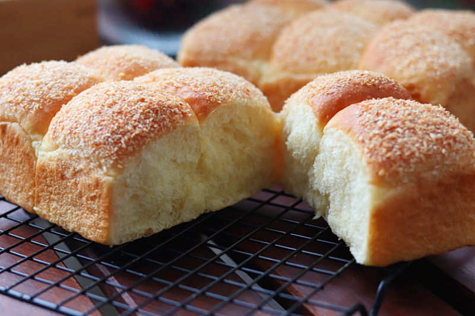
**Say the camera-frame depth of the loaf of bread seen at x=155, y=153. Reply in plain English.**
It's roughly 13.3 inches from the lens.

